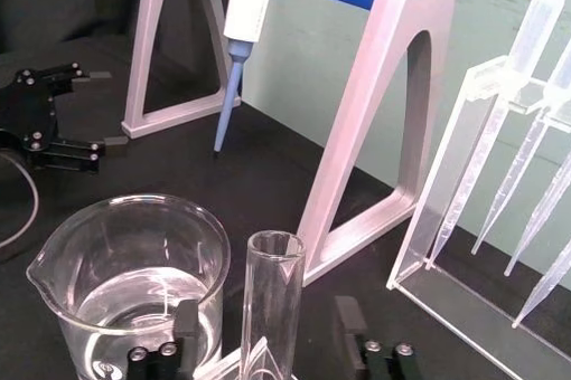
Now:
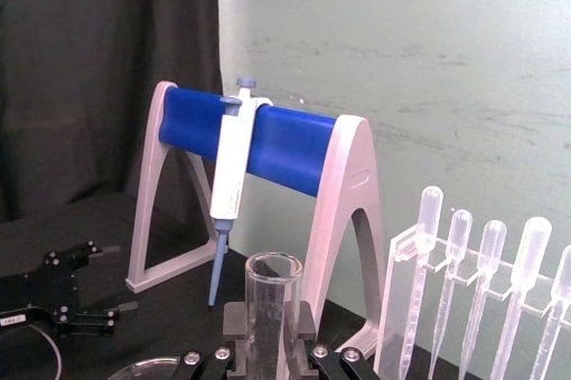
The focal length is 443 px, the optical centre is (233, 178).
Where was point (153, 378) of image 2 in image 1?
[133, 217]
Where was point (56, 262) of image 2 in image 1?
[30, 81]
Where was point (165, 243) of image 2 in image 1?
[168, 91]
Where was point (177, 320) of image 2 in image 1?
[176, 170]
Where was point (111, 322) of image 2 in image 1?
[94, 156]
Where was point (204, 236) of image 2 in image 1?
[214, 85]
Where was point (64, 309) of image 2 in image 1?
[37, 135]
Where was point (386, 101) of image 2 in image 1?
out of view
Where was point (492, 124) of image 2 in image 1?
out of view
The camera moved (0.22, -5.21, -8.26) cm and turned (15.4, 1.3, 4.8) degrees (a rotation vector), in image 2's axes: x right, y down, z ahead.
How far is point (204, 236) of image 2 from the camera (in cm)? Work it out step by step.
In image 1: (214, 85)
Lens distortion: small
Corrected for the turn = (214, 85) rotated by (-15.4, -1.3, -4.8) degrees = (202, 208)
Parallax in y = 208 − 236 = -28 px
Pixels from centre = 208 − 178 = 30 px
Depth = (focal length × move down − pixels from centre × move ahead) ÷ parallax = (443 × (-5.21) − 30 × (-8.26)) ÷ (-28) = (-2308.03 − (-247.8)) ÷ (-28) = -2060.23 ÷ (-28) = 73.6 cm
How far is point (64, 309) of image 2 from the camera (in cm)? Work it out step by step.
In image 1: (37, 135)
Lens distortion: small
Corrected for the turn = (37, 135) rotated by (-15.4, -1.3, -4.8) degrees = (24, 273)
Parallax in x = 24 − 64 = -40 px
Pixels from centre = 24 − 233 = -209 px
Depth = (focal length × move right − pixels from centre × move ahead) ÷ parallax = (443 × 0.22 − (-209) × (-8.26)) ÷ (-40) = (97.46 − 1726.34) ÷ (-40) = -1628.88 ÷ (-40) = 40.7 cm
